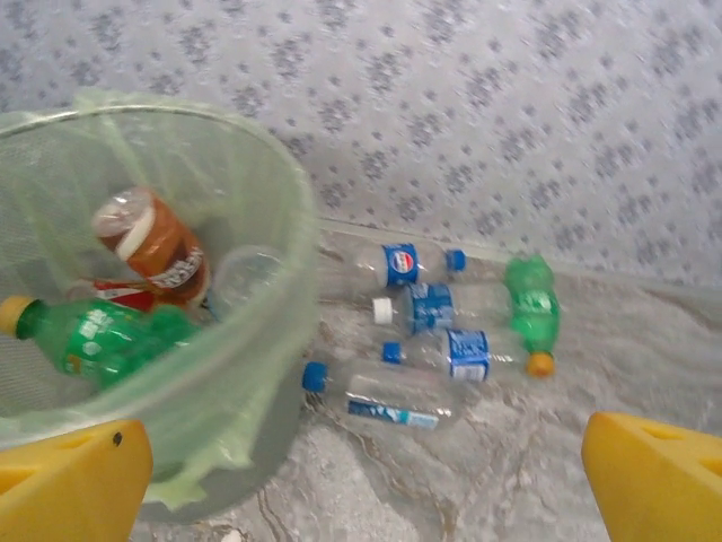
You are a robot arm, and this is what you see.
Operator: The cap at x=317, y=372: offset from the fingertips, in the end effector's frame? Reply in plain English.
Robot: Shift 4.7 cm left, 22.1 cm down and 30.5 cm forward.
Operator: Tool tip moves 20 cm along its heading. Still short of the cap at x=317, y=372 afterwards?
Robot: yes
